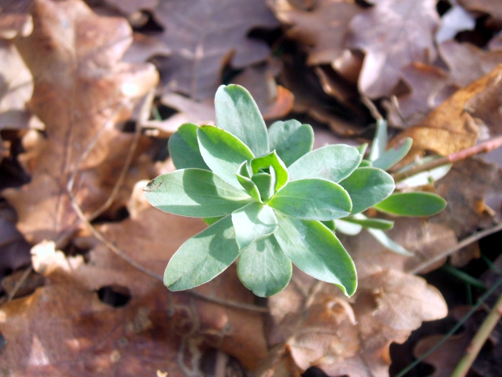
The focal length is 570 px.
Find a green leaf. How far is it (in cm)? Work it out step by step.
Pixel: (194, 193)
Edge pixels: (144, 189), (252, 199)
Size in pixels = √((252 - 144)² + (199 - 189)²) = 108 px
True size ≈ 2.8 cm
Depth = focal length × true size / size in pixels = 570 × 2.8 / 108 = 14.8 cm
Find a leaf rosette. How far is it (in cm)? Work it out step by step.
Pixel: (263, 199)
Edge pixels: (151, 181), (388, 225)
Size in pixels = √((388 - 151)² + (225 - 181)²) = 241 px
True size ≈ 6.3 cm
Depth = focal length × true size / size in pixels = 570 × 6.3 / 241 = 14.9 cm
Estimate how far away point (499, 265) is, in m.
0.196
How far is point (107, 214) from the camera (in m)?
0.213
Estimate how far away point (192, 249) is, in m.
0.149
